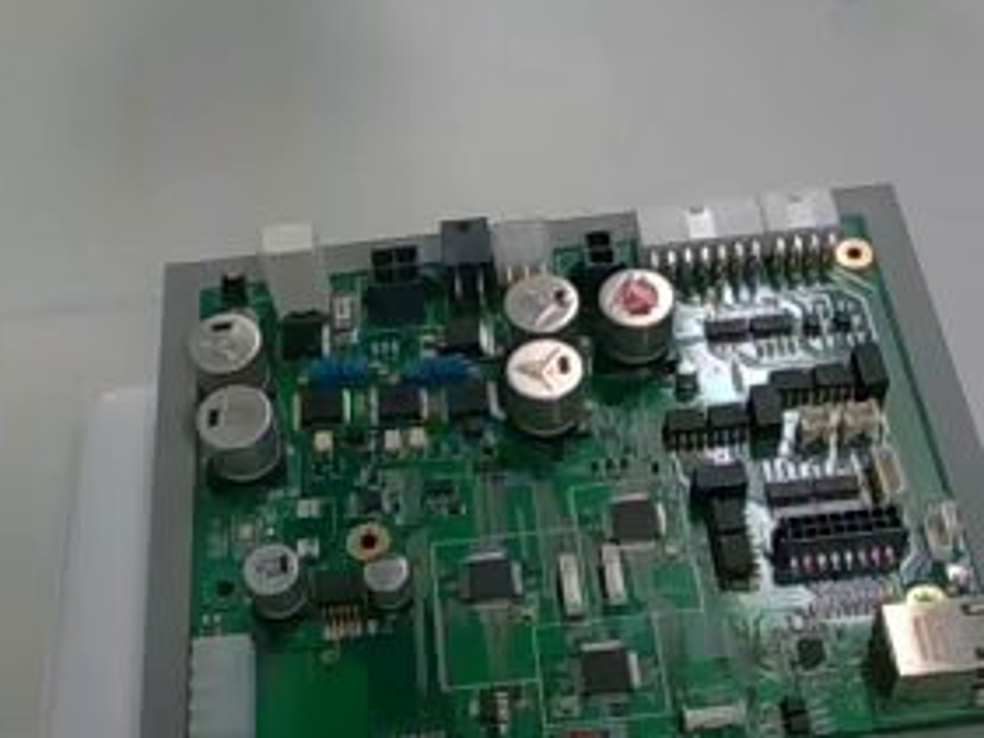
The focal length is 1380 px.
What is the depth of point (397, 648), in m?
0.296
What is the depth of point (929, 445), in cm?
31.1
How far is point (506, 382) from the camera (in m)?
0.314
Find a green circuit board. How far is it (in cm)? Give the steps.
Pixel: (600, 592)
Edges: (193, 538), (939, 466)
Span in the image = sqrt((939 - 193)^2 + (538 - 466)^2) = 749 px
Physical span ≈ 16.9 cm
Depth = focal length * physical span / span in the image = 1380 * 16.9 / 749 = 31.1 cm
